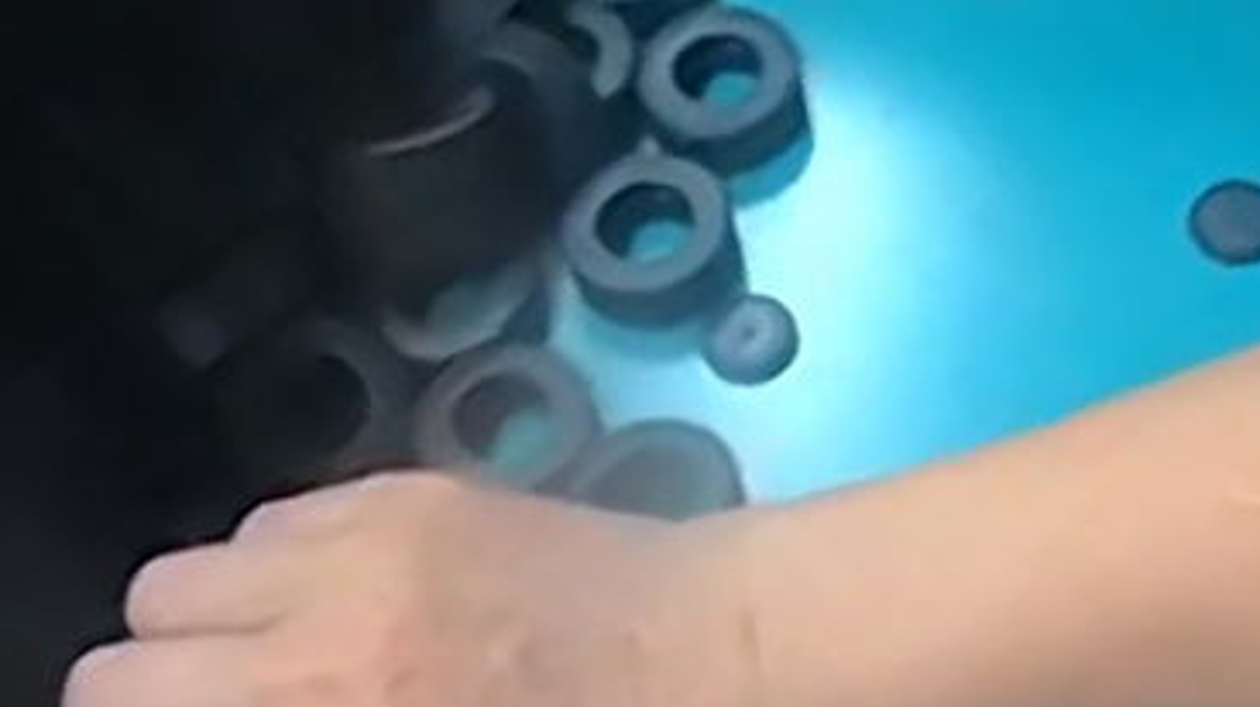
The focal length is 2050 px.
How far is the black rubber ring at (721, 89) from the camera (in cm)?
45.9
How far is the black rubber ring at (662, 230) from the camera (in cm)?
43.9
